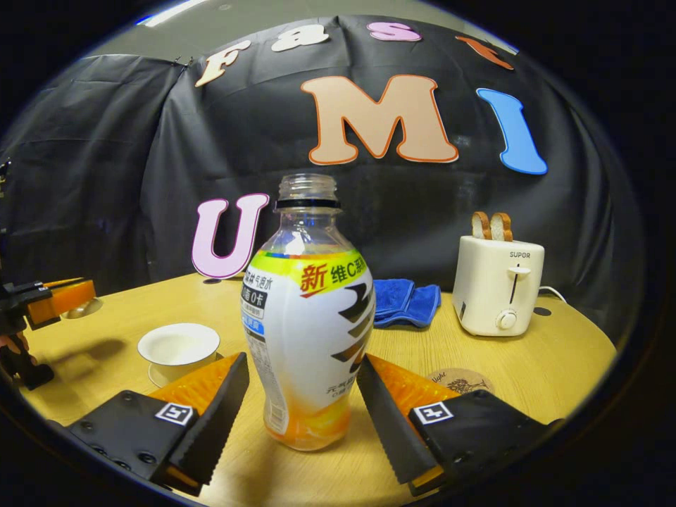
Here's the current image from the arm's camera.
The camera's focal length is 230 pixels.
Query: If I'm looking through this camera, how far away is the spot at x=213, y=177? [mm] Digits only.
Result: 668
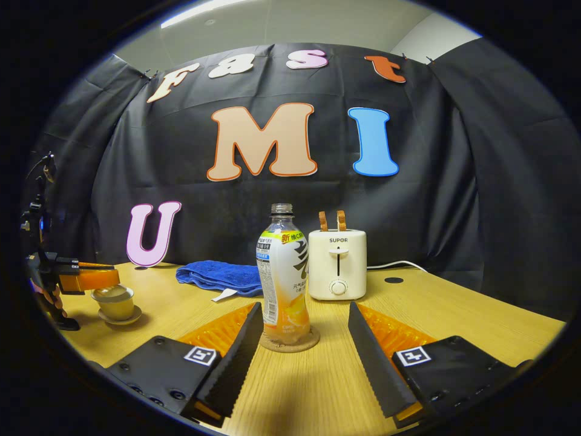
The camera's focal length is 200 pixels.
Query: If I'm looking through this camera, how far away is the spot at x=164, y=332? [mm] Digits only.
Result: 221
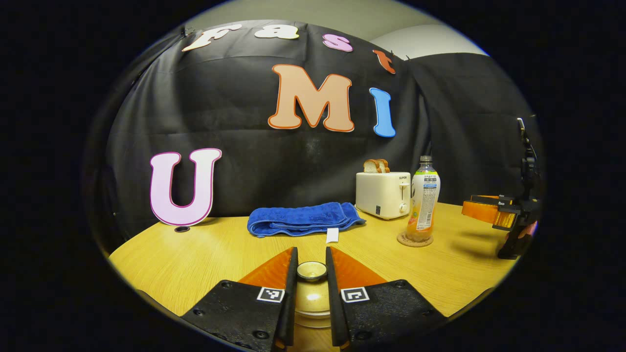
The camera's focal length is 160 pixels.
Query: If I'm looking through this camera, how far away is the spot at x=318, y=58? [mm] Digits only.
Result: 503
